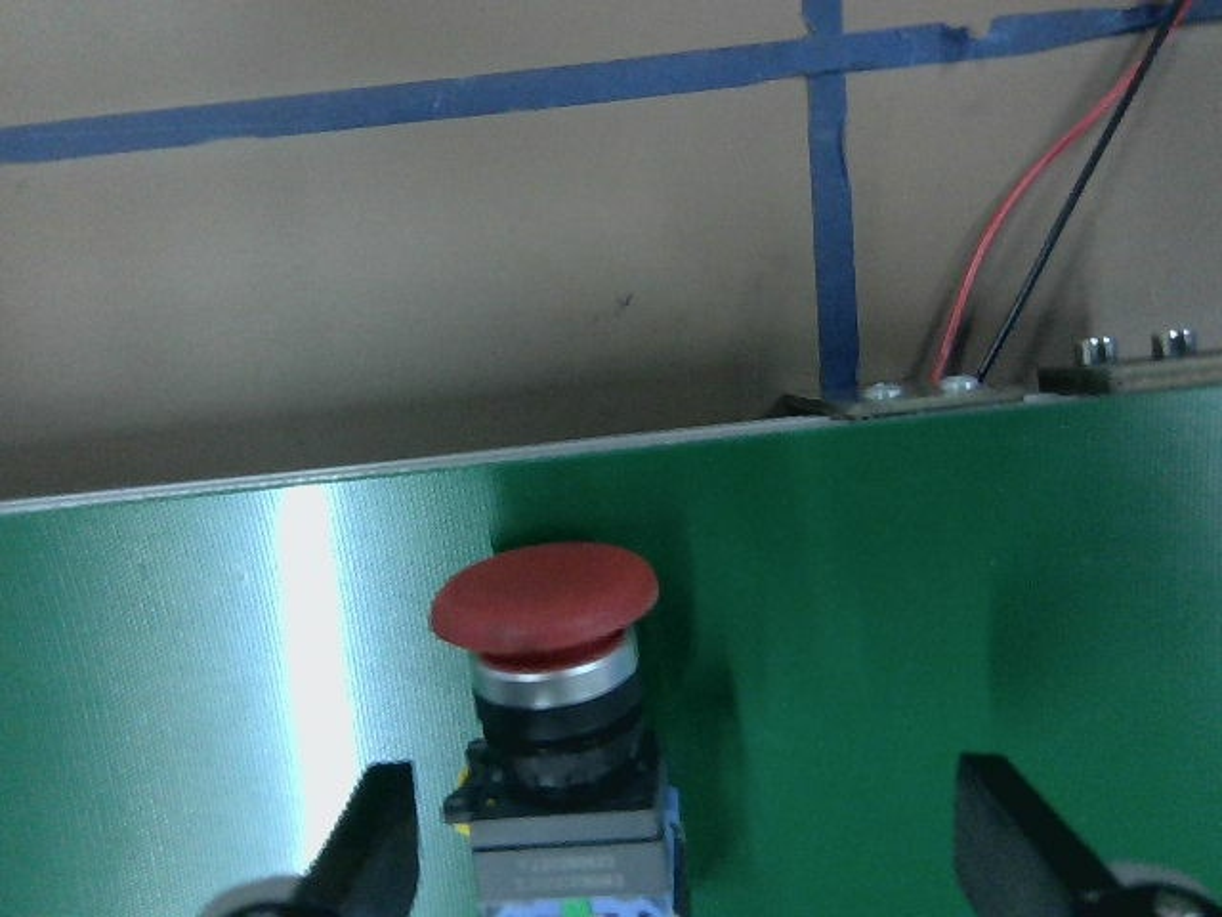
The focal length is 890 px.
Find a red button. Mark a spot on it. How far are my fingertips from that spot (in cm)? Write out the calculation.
Where the fingertips would meet: pixel (681, 780), depth ~ 16.0 cm
Red button: pixel (545, 606), depth ~ 14.8 cm
Forward = object depth - fingertip depth = 14.8 - 16.0 = -1.2 cm
Right of the fingertips ~ -2.4 cm
Down from the fingertips ~ -3.4 cm
Straight-line distance = sqrt(forward**2 + right**2 + down**2) = sqrt((-1.2)**2 + (-2.4)**2 + (-3.4)**2) = 4.3 cm
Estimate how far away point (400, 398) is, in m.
0.243
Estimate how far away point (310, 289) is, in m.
0.240
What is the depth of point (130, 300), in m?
0.244
